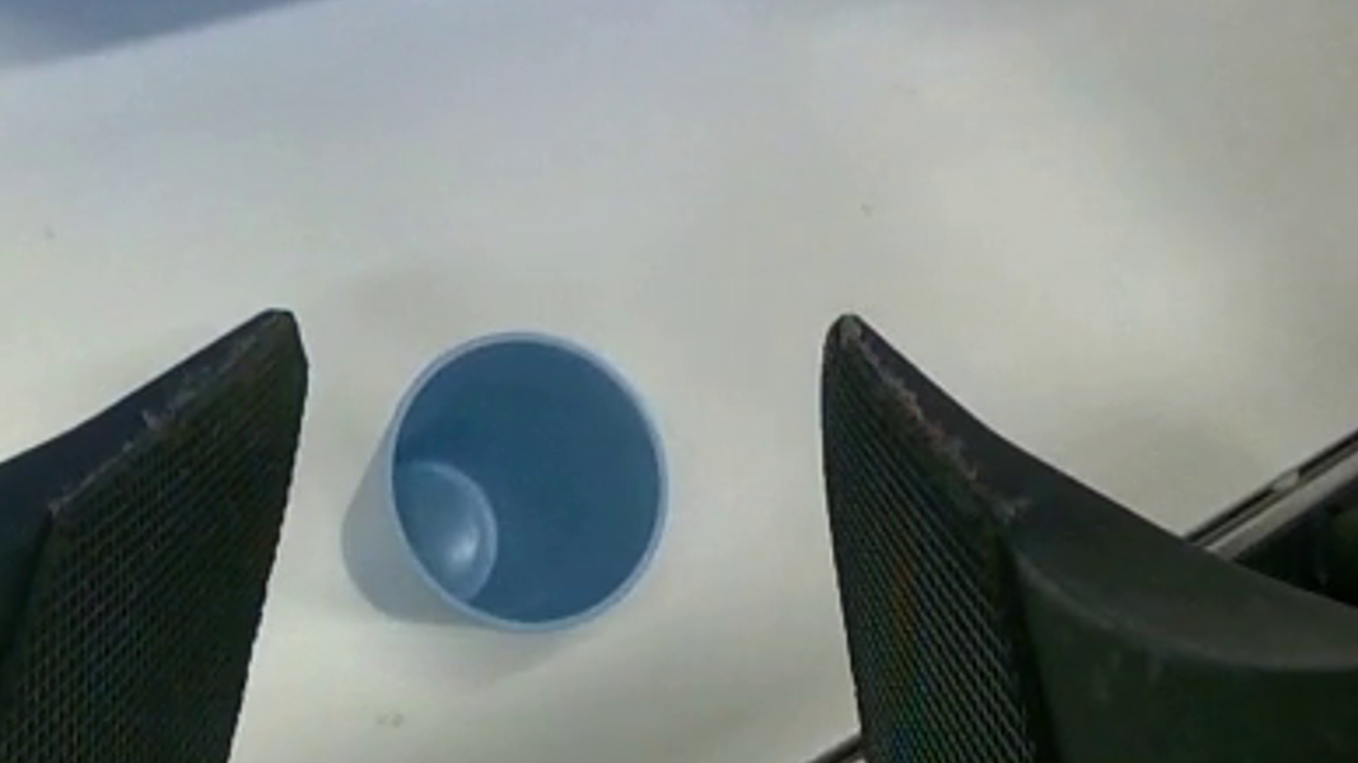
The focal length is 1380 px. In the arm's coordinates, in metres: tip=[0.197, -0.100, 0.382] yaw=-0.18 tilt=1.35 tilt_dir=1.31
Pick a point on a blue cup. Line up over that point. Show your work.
Blue cup: at (512, 491)
Where the gripper would land: (198, 680)
Gap right in the image ~ 0.100 m
Gap up in the image ~ 0.067 m
Image right, in the arm's axes = (cos(yaw), sin(yaw)) = (cos(-0.18), sin(-0.18)) = (0.984, -0.179)
Image up, in the arm's axes = (-sin(yaw), cos(yaw)) = (0.179, 0.984)
Move = gap right * image right + gap up * image up = 0.100 * (0.984, -0.179) + 0.067 * (0.179, 0.984) = (0.110, 0.048) m
Target = tip + move = (0.197, -0.100) + (0.110, 0.048) = (0.307, -0.052) m
Length of the move = sqrt(0.110**2 + 0.048**2) = 0.120 m
Lined up already (within 0.02 m)? 0.120 >= 0.02, so no
